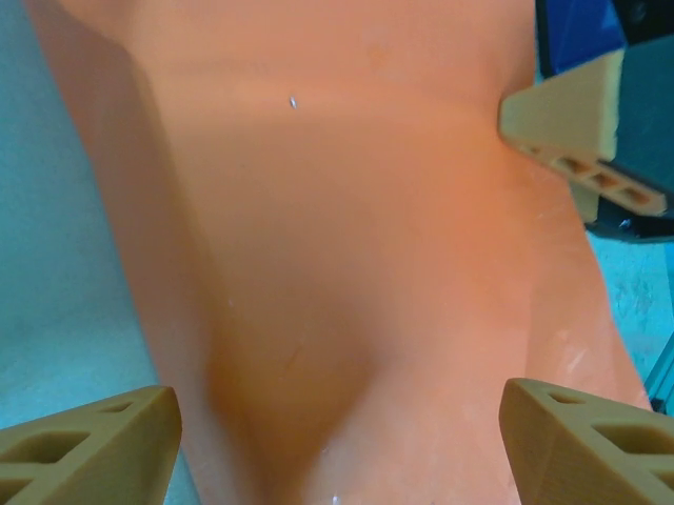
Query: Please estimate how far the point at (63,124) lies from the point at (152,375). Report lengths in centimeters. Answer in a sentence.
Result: The estimated distance from the point at (152,375) to the point at (63,124) is 8.4 centimeters.
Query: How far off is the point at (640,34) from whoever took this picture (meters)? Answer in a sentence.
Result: From the lens, the point at (640,34) is about 0.190 meters away.
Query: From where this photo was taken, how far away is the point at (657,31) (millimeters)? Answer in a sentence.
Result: The depth of the point at (657,31) is 183 millimeters.
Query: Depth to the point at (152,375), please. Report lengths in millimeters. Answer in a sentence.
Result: The distance between the lens and the point at (152,375) is 137 millimeters.
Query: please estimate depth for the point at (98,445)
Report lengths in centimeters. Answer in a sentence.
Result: The point at (98,445) has a depth from the camera of 6.6 centimeters.
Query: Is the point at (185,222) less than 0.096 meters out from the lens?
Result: no
